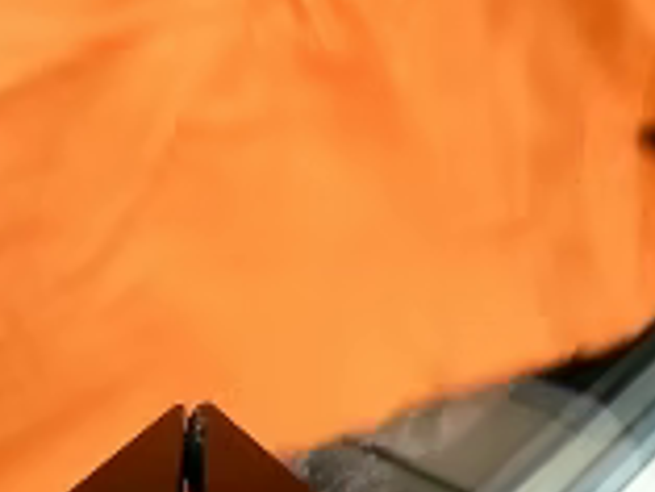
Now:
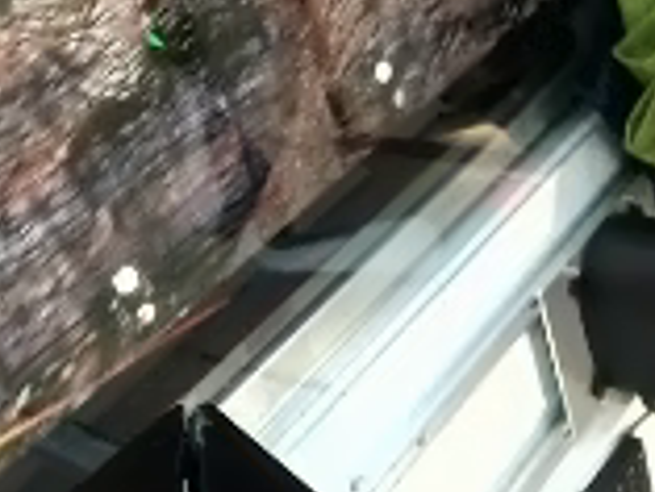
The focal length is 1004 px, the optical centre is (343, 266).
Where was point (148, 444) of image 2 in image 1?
on the gripper
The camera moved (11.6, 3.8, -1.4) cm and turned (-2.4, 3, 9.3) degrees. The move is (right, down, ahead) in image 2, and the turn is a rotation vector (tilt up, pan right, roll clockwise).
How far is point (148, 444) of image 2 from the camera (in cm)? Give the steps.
Match in image 1: it moves with the camera, so can't triangulate
Depth ≈ 14.2 cm
